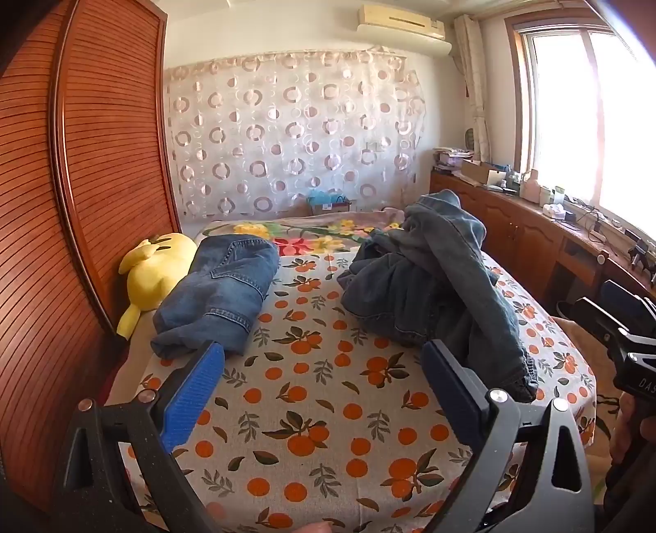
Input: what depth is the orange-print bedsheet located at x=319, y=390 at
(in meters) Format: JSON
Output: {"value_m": 0.260}
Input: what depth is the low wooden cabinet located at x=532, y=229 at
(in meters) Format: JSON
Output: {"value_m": 1.094}
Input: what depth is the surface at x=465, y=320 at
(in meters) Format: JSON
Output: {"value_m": 0.228}
